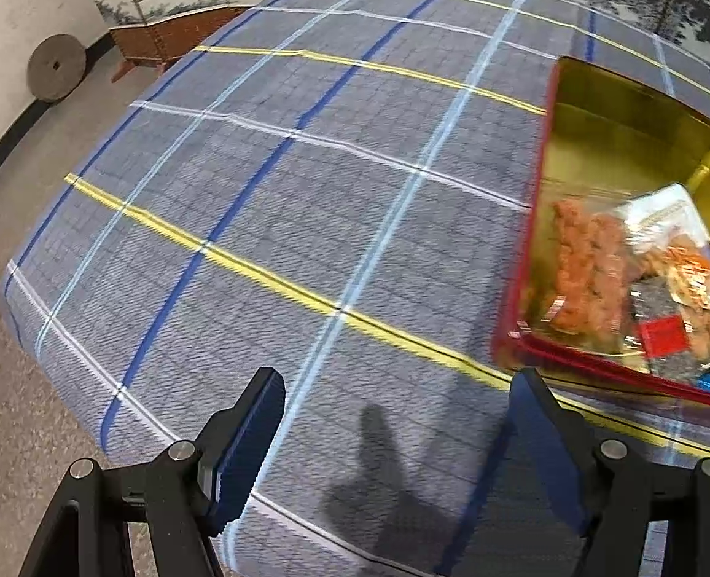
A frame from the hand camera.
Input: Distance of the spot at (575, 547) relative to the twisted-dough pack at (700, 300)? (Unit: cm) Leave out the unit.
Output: 14.3
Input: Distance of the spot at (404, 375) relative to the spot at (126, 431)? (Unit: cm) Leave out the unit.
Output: 16.8
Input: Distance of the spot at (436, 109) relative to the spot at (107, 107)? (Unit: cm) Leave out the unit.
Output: 204.5
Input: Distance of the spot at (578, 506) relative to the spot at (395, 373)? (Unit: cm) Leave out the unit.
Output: 13.0
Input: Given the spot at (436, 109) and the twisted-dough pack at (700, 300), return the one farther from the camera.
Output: spot at (436, 109)
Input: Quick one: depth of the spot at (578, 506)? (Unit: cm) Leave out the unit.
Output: 5.7
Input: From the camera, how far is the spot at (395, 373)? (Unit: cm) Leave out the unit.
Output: 18.5
